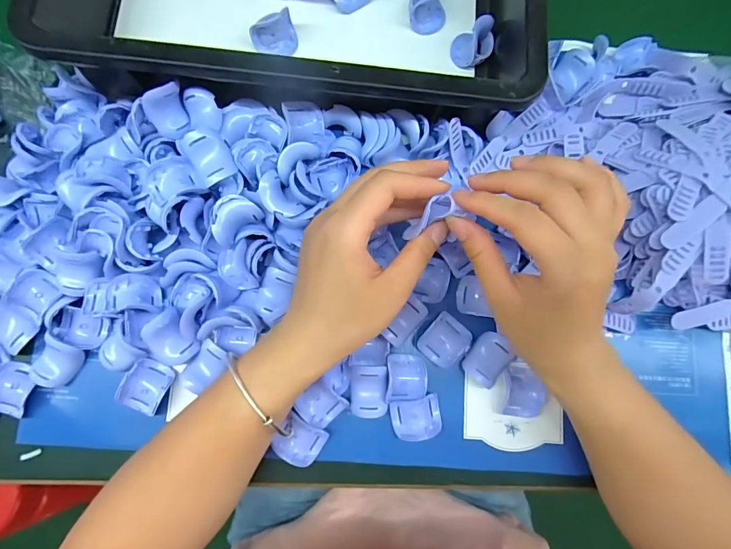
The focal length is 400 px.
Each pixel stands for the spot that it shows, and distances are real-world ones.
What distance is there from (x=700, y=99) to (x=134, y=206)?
460 mm

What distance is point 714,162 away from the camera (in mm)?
285

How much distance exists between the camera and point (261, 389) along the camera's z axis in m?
0.239

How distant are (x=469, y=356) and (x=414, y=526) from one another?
0.174 metres

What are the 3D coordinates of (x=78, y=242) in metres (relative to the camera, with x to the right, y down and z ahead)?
(-0.207, -0.023, 0.288)

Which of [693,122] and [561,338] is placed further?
[693,122]

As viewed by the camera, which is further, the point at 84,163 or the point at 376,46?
the point at 376,46

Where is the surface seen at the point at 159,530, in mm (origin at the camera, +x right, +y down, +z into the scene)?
(-123, 152, 237)

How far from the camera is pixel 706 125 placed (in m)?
0.306

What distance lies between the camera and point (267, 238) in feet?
1.004

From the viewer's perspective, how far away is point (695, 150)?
0.290 m

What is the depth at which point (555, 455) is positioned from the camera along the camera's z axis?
1.019ft

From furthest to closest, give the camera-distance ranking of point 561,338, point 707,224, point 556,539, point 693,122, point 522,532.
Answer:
1. point 556,539
2. point 522,532
3. point 693,122
4. point 707,224
5. point 561,338

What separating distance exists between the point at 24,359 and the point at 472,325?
354 mm

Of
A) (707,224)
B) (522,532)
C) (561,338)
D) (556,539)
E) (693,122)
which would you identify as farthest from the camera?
(556,539)

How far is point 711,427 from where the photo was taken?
1.071 ft

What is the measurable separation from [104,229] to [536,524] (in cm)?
124.7

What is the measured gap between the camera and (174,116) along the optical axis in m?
0.301

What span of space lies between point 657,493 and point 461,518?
183 mm

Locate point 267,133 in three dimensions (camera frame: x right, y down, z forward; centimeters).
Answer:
(-7.7, -11.0, 31.3)

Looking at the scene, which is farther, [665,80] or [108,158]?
[665,80]

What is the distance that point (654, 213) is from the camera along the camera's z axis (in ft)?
0.953

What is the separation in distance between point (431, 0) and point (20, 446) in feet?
1.592
